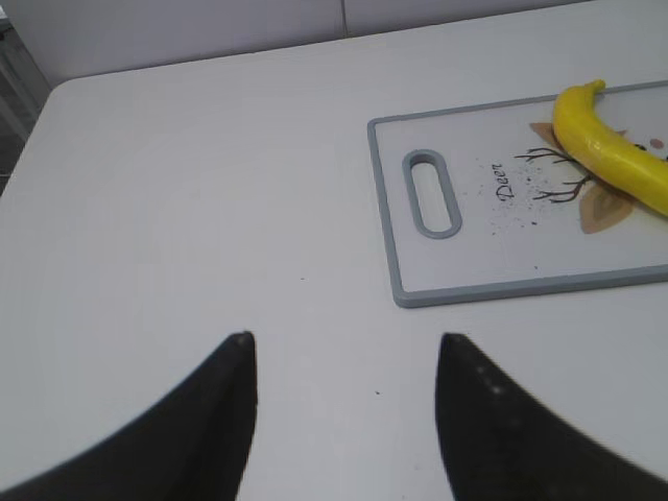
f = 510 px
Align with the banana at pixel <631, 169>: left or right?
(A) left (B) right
B
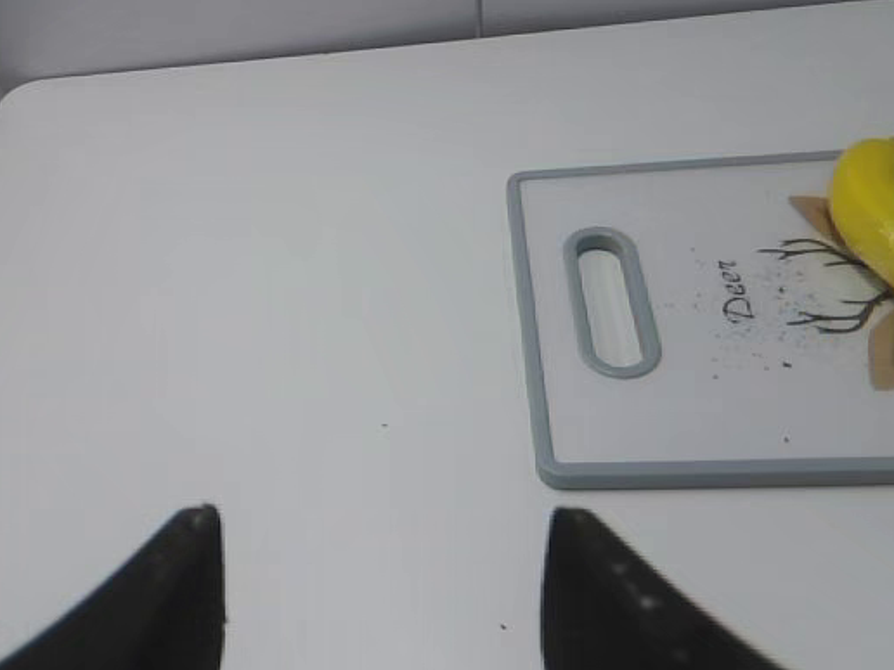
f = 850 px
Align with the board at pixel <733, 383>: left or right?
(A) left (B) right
B
